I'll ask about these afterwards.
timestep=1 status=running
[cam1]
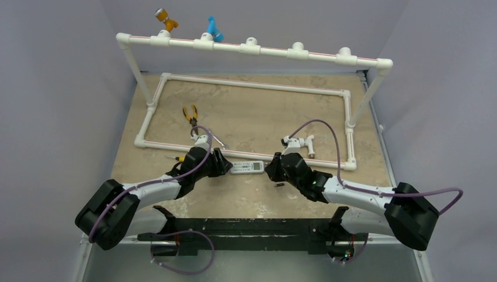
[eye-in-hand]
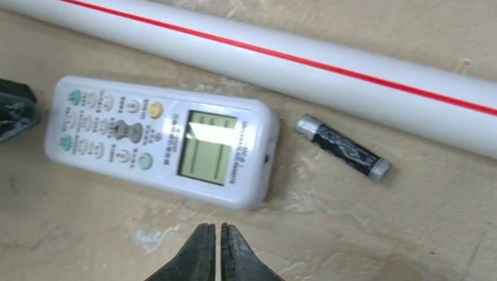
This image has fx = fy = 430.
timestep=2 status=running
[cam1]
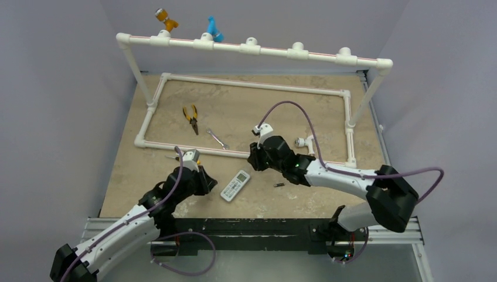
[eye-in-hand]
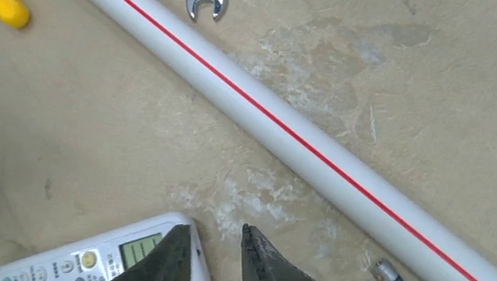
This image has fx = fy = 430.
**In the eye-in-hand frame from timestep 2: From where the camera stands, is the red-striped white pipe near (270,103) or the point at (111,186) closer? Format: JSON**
{"value": "red-striped white pipe near (270,103)"}

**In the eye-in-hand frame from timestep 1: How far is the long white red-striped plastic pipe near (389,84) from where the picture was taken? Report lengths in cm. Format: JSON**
{"value_cm": 15.9}

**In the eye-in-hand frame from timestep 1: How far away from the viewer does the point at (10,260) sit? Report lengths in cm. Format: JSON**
{"value_cm": 26.6}

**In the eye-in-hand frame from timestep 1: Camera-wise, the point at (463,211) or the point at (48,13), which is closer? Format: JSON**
{"value": "point at (463,211)"}

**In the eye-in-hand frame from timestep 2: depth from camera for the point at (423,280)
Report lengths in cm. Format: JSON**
{"value_cm": 21.4}

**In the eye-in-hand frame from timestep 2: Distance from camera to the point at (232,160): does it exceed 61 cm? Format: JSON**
{"value": false}

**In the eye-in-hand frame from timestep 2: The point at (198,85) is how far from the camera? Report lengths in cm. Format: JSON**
{"value_cm": 23.4}

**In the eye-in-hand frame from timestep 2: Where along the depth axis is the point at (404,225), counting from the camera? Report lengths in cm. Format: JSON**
{"value_cm": 19.6}

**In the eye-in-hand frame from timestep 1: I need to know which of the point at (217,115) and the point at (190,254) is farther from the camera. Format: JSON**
{"value": "point at (217,115)"}

